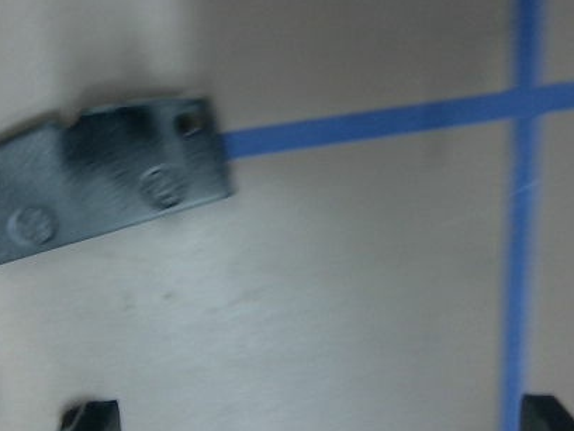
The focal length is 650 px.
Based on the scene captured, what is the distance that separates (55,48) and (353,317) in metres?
0.146

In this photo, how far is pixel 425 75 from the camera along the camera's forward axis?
221 mm

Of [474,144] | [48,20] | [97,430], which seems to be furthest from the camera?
[474,144]

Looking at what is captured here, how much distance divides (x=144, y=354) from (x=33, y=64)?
0.116 meters

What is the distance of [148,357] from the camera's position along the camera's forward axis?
0.833ft

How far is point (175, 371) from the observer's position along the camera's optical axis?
258 millimetres

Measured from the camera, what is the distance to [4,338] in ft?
0.801

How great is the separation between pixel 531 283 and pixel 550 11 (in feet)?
0.340

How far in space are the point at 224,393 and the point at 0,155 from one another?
0.127 meters

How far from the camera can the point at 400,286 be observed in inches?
9.97

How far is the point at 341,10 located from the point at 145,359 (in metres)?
0.149

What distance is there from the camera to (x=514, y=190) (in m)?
0.242

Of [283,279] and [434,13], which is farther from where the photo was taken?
[283,279]

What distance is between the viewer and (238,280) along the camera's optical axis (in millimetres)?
245

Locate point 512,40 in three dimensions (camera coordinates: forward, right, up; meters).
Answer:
(0.219, 0.076, 0.059)

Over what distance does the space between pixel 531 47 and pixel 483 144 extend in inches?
1.43

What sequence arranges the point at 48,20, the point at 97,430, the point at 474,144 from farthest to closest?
the point at 474,144 > the point at 48,20 > the point at 97,430

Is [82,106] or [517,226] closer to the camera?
[82,106]

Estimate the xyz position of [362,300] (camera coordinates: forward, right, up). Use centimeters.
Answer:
(25.4, 2.9, -3.3)

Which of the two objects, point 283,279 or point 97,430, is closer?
point 97,430

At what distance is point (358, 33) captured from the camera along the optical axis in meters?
0.212

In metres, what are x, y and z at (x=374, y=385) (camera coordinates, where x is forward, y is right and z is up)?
(0.271, 0.036, -0.069)

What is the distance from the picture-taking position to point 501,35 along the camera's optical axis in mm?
218
